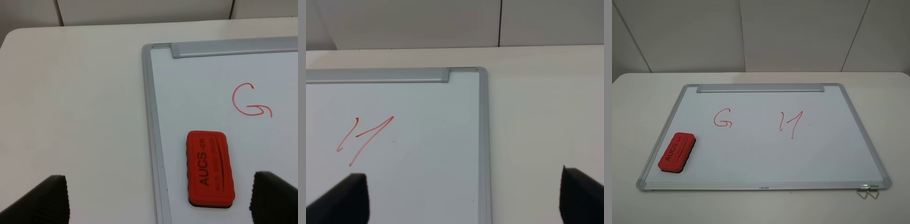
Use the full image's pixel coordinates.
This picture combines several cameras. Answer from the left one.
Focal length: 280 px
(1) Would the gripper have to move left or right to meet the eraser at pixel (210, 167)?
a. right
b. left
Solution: a
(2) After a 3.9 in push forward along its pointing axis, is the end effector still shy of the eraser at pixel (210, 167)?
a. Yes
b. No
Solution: a
